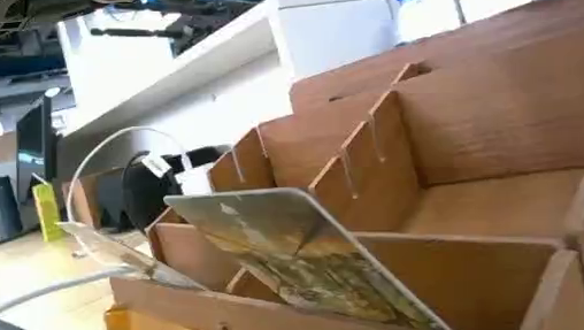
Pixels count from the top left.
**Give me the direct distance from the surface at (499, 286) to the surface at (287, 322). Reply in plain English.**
Looks like 5.1 cm.

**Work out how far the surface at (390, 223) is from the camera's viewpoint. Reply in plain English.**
Estimated at 21.9 cm.

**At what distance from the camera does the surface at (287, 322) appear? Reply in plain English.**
13.3 cm or so.

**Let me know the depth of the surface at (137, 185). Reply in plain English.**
Its depth is about 63.1 cm.

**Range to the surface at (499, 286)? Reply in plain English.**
The surface at (499, 286) sits about 11.8 cm away.

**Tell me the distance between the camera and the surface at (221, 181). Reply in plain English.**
28.4 cm, roughly.

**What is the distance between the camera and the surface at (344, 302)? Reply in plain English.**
Approximately 11.2 cm.

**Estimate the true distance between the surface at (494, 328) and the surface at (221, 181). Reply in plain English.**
Looks like 18.6 cm.

